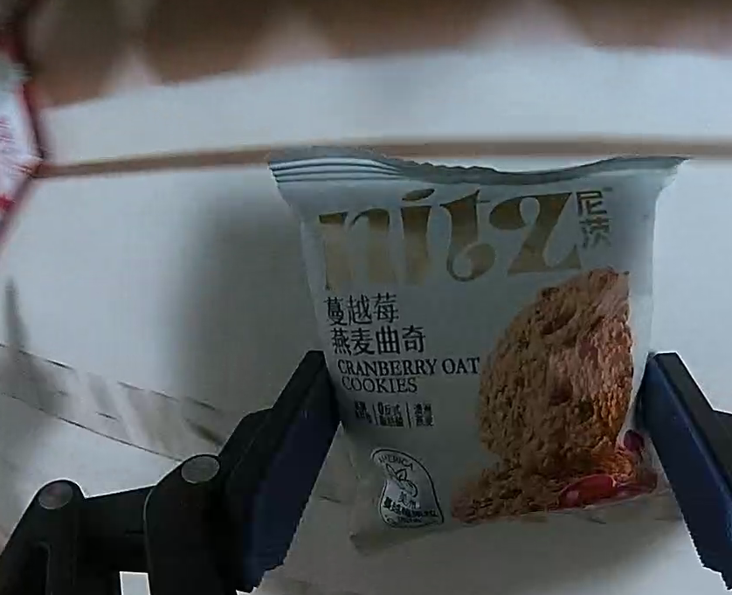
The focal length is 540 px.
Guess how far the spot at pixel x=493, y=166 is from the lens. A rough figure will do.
I'd estimate 13 cm.

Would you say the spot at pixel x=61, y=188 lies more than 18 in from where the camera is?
no

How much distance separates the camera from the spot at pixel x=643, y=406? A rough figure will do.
Its depth is about 10 cm.

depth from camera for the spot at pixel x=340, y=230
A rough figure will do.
10 cm from the camera.

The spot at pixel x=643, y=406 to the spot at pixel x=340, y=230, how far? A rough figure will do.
About 7 cm.

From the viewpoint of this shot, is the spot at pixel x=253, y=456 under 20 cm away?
yes

